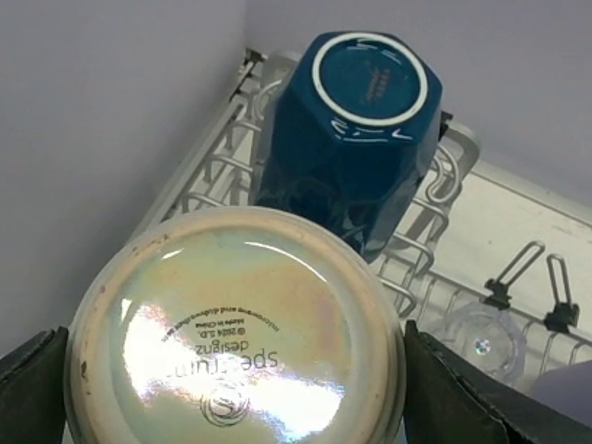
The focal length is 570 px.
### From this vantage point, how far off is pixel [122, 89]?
19.0 in

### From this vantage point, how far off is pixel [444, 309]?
22.0 in

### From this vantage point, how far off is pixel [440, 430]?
4.2 in

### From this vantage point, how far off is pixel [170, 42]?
20.9 in

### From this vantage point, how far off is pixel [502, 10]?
21.3 in

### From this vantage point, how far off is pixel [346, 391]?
5.3 in

